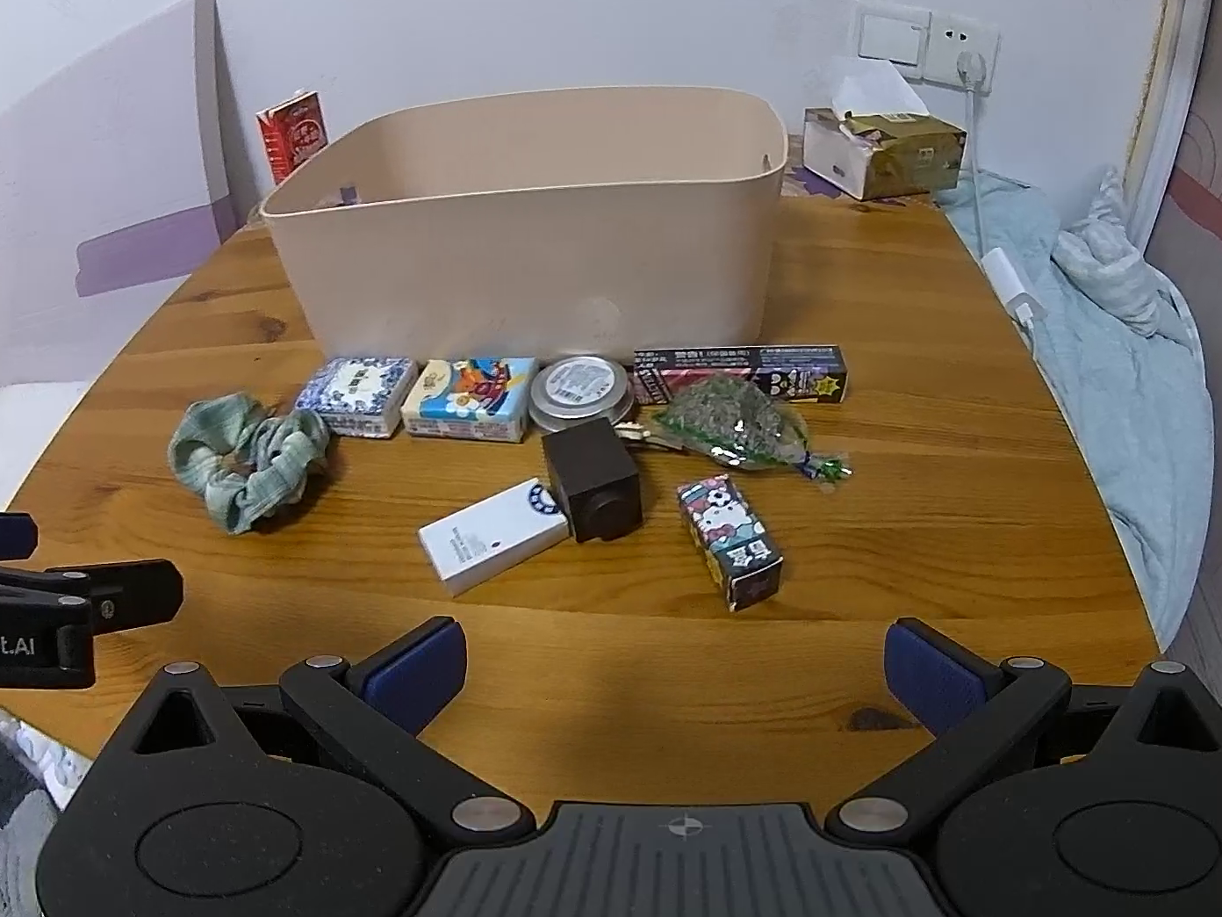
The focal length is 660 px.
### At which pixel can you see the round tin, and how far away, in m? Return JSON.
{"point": [580, 393], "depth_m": 0.324}

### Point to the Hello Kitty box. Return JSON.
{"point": [732, 545]}

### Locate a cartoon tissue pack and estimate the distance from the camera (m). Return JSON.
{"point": [470, 400], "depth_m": 0.317}

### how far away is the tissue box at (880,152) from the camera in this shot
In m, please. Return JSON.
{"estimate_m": 0.509}

